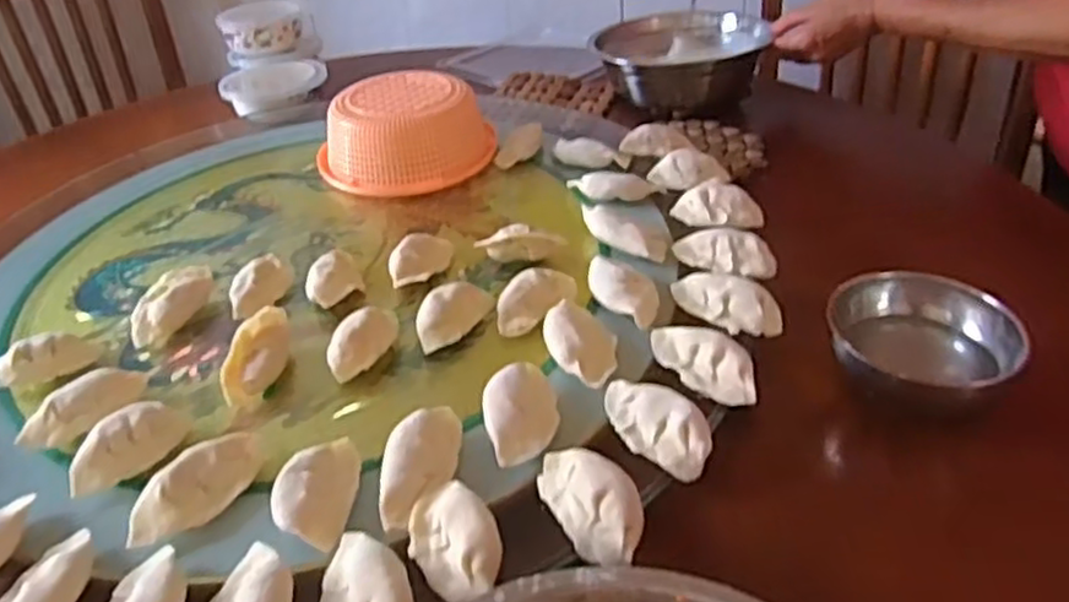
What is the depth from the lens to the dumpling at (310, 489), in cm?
43.2
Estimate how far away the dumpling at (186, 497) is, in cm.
44.3
